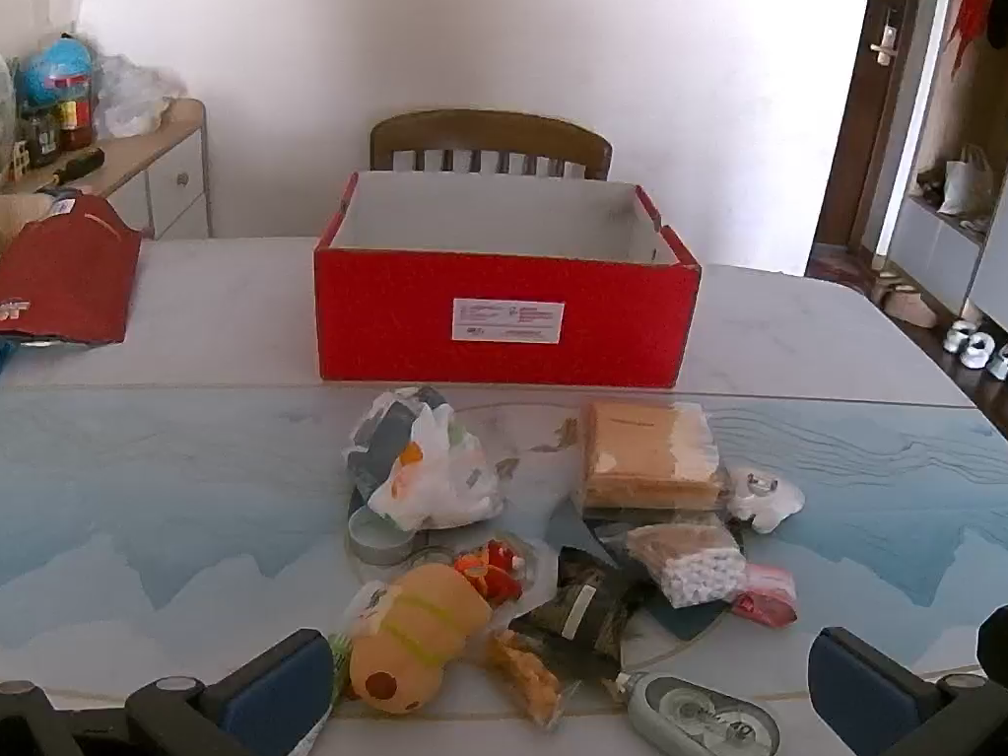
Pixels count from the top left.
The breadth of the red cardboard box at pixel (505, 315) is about 27.6 cm.
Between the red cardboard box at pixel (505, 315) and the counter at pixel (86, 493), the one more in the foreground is the counter.
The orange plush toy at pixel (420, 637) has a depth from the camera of 31.4 cm.
